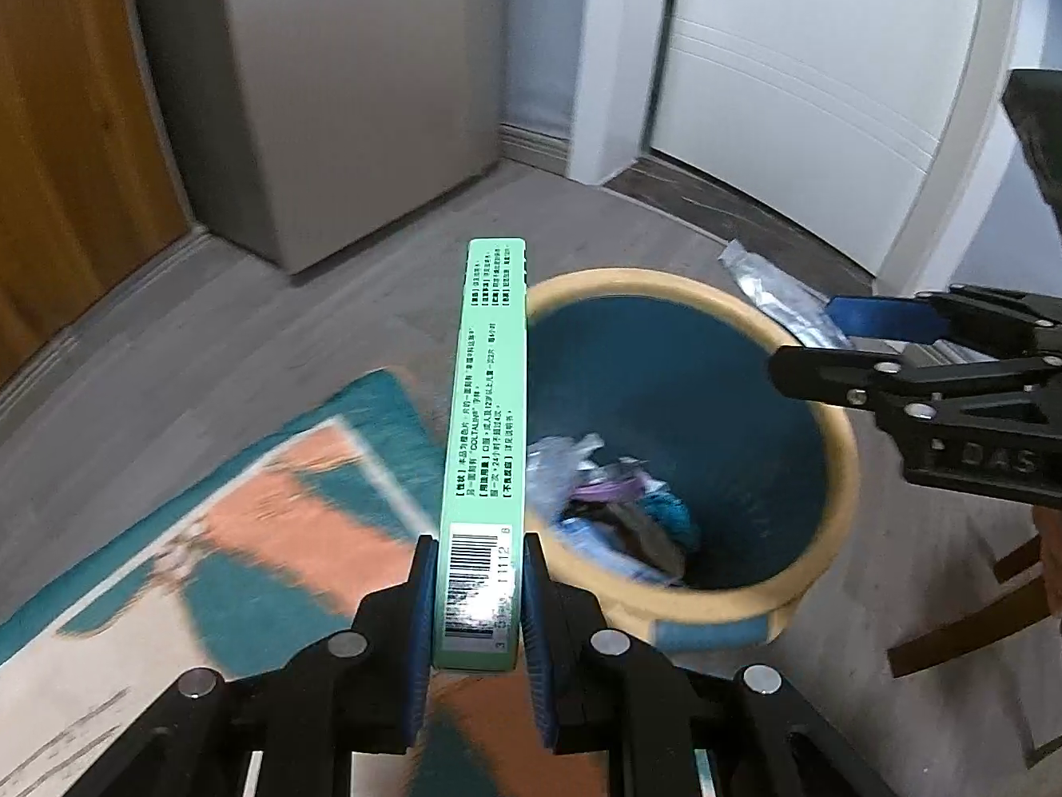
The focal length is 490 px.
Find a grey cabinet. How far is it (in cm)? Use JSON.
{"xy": [364, 72], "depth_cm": 57.7}
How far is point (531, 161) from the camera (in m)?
1.014
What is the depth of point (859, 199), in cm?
79.0
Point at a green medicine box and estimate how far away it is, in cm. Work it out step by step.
Location: (485, 429)
Opposite edges: (446, 453), (525, 457)
Size in the image = sqrt((525 - 446)^2 + (457 - 453)^2) = 79 px
Actual size ≈ 1.9 cm
Depth = focal length * actual size / size in the image = 490 * 1.9 / 79 = 11.8 cm
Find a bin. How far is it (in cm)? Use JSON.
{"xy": [833, 424], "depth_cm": 27.0}
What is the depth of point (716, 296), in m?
0.336
